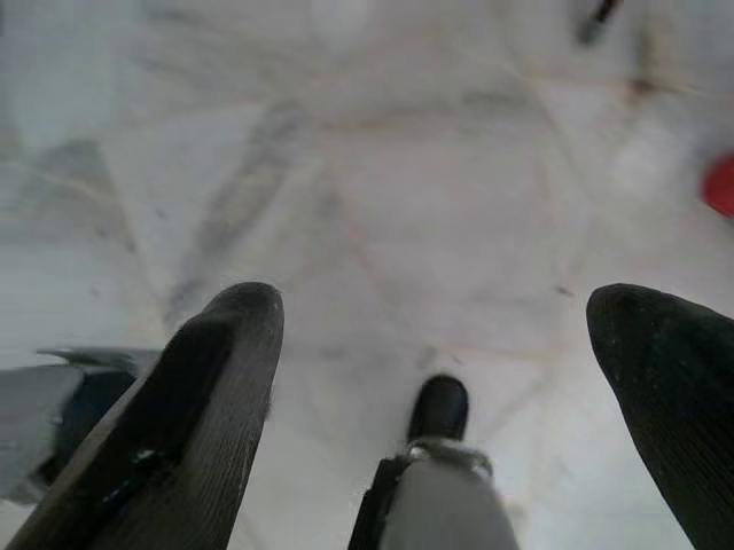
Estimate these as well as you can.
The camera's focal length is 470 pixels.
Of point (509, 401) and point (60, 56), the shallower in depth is point (509, 401).
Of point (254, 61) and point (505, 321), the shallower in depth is point (505, 321).
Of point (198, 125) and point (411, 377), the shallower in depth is point (411, 377).
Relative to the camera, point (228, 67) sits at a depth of 0.756 meters.
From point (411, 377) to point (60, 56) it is 0.796 meters.
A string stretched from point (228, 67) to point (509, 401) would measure 0.669 meters.
